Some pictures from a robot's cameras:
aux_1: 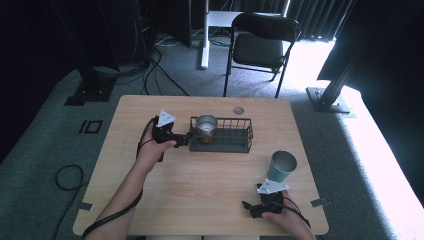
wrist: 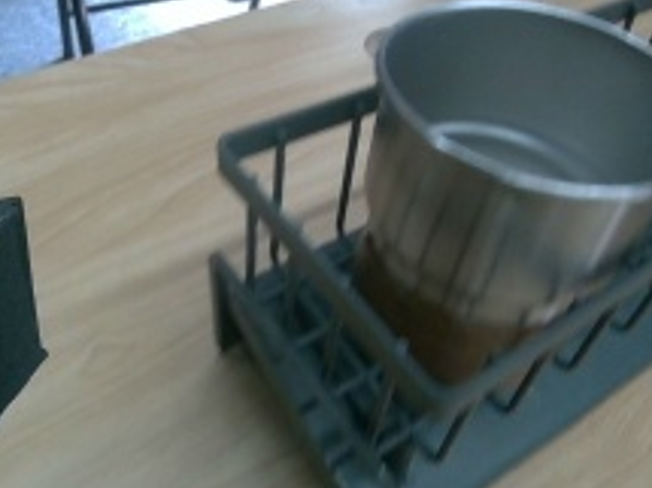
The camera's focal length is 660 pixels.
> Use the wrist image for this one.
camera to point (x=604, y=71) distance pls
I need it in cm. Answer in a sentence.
Along the camera's viewing axis, point (x=604, y=71) is 18.0 cm out.
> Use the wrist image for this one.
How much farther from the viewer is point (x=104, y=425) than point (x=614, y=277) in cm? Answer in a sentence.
The range offset of point (x=104, y=425) beyond point (x=614, y=277) is 6.3 cm.
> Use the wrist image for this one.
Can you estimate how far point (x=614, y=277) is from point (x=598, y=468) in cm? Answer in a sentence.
The 3D distance between point (x=598, y=468) and point (x=614, y=277) comes to 10.4 cm.
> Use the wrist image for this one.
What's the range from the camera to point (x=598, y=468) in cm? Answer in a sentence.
From where the picture was taken, point (x=598, y=468) is about 23.5 cm away.
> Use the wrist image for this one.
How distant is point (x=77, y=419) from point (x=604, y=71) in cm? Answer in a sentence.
The distance from point (x=604, y=71) to point (x=77, y=419) is 19.9 cm.
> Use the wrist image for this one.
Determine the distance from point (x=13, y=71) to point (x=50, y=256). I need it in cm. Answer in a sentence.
Going straight from point (x=13, y=71) to point (x=50, y=256) covers 124.8 cm.
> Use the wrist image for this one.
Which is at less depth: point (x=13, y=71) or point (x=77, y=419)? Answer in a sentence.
From the camera's viewpoint, the closer of point (x=13, y=71) and point (x=77, y=419) is point (x=77, y=419).
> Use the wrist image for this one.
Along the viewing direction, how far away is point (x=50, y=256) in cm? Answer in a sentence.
From the lens, point (x=50, y=256) is about 26.9 cm away.
